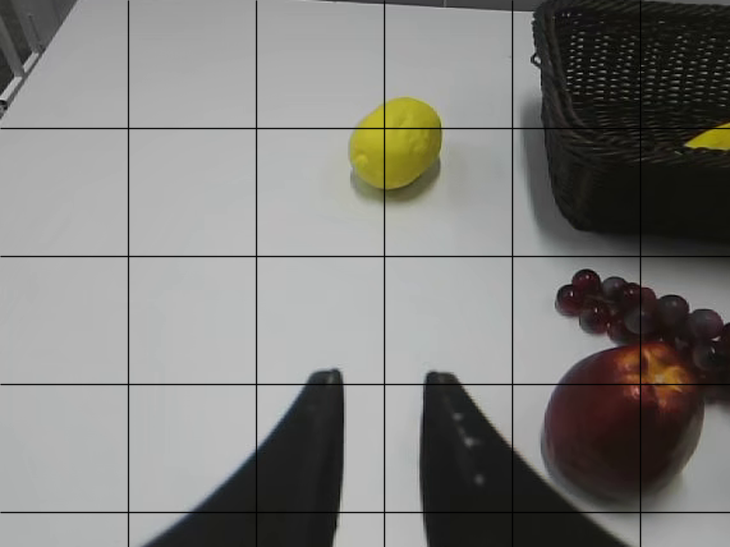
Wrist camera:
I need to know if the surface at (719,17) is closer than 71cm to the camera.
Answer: Yes.
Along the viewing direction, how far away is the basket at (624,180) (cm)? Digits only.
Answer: 38.7
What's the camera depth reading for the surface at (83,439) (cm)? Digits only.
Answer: 34.6
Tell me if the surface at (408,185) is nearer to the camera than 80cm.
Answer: Yes.
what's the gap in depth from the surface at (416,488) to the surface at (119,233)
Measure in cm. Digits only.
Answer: 10.2
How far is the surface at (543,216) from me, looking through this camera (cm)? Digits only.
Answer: 45.2
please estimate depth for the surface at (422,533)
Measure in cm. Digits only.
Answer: 31.8
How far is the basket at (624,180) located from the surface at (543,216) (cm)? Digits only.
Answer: 7.4
